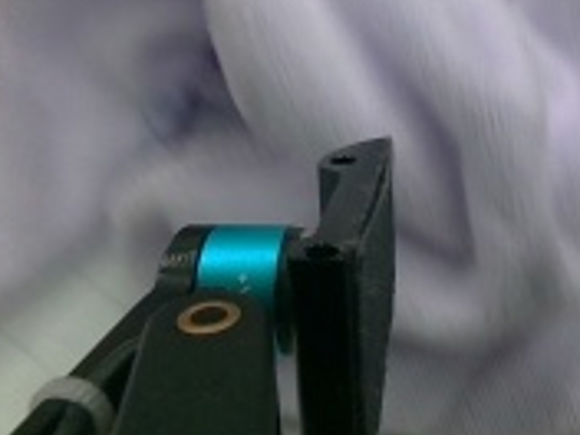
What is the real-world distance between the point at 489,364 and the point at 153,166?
0.323 feet

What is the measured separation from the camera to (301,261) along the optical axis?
0.08 metres

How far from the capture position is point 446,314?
142 millimetres

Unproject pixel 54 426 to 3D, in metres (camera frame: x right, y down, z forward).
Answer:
(-0.020, 0.018, 0.070)

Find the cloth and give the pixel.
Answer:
[472,51]

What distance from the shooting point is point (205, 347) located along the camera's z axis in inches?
2.77

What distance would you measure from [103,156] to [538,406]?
126 mm

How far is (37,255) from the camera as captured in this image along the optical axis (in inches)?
7.47

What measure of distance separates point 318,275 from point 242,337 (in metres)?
0.01

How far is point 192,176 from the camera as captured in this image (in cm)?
18.3

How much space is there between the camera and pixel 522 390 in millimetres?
154

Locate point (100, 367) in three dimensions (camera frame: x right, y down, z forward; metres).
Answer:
(-0.018, 0.015, 0.078)

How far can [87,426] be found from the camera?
0.07 meters

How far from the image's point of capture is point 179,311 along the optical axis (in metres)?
0.08

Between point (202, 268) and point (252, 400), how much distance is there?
0.082 ft

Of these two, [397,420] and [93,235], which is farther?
[93,235]
